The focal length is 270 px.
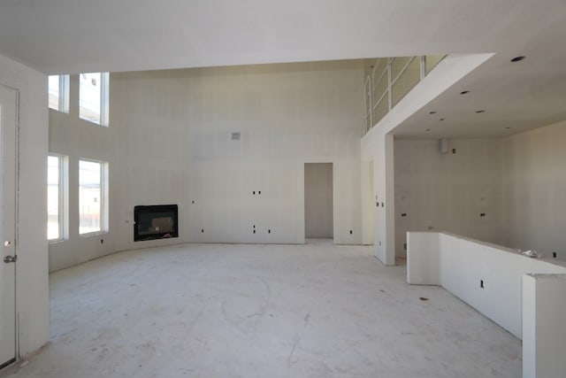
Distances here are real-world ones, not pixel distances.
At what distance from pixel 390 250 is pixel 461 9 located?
15.5ft

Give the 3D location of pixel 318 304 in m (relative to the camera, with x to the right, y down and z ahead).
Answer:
(0.49, 1.59, 3.69)

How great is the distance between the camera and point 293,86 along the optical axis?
27.0 feet

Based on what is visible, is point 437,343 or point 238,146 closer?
point 437,343

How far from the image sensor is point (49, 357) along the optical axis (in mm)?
2498

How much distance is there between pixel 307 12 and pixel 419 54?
122 cm

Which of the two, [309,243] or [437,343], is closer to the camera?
[437,343]

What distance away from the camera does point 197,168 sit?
333 inches

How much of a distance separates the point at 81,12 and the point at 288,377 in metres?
3.06

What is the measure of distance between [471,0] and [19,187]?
3.82m

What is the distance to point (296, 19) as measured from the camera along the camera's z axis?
6.12 ft

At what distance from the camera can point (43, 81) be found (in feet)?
8.77

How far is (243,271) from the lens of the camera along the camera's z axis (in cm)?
534

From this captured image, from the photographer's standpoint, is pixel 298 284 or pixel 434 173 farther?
pixel 434 173

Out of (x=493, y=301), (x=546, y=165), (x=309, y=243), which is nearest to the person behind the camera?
(x=493, y=301)

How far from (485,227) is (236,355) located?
21.1 ft

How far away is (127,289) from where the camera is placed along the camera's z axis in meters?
4.33

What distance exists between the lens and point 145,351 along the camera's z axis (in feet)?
8.54

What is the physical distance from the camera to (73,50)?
2252 mm

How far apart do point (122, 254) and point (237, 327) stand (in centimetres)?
510

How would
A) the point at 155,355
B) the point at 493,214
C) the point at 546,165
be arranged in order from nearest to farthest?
the point at 155,355, the point at 546,165, the point at 493,214

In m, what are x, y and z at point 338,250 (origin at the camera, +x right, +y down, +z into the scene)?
(1.48, 1.64, 7.22)

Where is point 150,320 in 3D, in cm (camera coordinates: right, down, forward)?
(-158, 158, 322)
